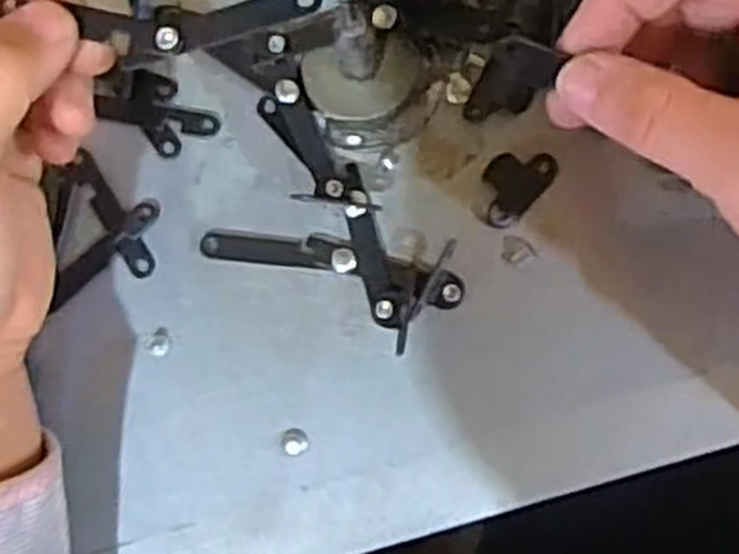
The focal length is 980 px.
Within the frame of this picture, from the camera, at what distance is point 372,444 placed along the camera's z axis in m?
0.321

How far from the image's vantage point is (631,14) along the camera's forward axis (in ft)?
0.829

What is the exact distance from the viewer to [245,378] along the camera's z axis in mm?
329

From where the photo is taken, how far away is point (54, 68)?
0.785 feet

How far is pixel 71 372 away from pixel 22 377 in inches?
2.08

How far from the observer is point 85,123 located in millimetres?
266

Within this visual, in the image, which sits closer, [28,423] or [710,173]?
[710,173]

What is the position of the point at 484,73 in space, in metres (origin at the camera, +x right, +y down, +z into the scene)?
(0.038, -0.068, 0.326)

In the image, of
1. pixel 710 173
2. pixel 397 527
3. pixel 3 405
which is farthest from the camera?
pixel 397 527

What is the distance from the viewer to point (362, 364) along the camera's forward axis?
0.323m

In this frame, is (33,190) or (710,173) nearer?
(710,173)

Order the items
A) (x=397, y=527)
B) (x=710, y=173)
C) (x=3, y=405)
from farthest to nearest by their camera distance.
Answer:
(x=397, y=527) > (x=3, y=405) > (x=710, y=173)

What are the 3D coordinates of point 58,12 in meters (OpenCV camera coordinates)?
(-0.079, -0.068, 0.245)

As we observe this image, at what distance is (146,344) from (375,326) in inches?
3.10

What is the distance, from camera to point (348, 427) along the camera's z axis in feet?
1.059

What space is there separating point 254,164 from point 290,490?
110 millimetres

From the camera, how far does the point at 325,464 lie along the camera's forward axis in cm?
32.3

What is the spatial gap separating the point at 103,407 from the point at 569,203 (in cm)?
17.1

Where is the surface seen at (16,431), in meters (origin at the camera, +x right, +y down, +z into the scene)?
(-0.102, 0.045, 0.279)

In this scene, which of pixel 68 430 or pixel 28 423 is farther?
pixel 68 430

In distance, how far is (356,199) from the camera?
0.325 meters

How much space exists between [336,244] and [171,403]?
78mm

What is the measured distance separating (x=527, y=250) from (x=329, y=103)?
0.269 feet
